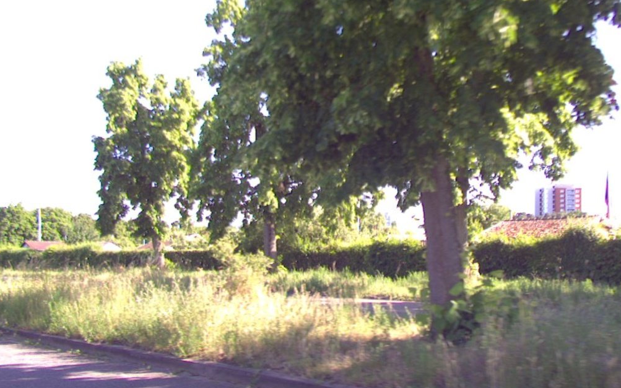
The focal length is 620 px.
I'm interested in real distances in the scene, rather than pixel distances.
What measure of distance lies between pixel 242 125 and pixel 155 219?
14.1m

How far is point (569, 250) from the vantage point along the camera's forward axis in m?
24.2

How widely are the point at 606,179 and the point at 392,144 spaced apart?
3127cm

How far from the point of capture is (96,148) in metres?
42.0

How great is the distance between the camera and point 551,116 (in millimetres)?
8271

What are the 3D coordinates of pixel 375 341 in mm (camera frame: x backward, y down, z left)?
(-8573, 2024, -926)

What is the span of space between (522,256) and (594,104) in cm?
1906

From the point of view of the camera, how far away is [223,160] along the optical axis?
33.5 m

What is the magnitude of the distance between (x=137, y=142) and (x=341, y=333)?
1321 inches

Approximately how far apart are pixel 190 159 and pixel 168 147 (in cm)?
912

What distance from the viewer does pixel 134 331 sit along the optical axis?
948cm

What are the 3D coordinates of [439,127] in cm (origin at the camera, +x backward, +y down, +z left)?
(-658, -68, -139)

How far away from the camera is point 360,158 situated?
7.46 m

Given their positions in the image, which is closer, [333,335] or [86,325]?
[333,335]

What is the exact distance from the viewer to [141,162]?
39.5m

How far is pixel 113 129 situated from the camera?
4026 cm

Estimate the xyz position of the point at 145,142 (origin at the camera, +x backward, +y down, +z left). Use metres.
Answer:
(-40.75, -3.13, 10.48)

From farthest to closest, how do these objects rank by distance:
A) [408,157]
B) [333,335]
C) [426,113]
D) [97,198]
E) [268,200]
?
[97,198]
[268,200]
[333,335]
[408,157]
[426,113]

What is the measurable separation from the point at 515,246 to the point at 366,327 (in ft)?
61.4

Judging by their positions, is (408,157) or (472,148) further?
(408,157)

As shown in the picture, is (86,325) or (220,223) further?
(220,223)

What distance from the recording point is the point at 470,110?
6.39m

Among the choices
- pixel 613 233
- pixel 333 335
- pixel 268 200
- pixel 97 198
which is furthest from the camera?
pixel 97 198
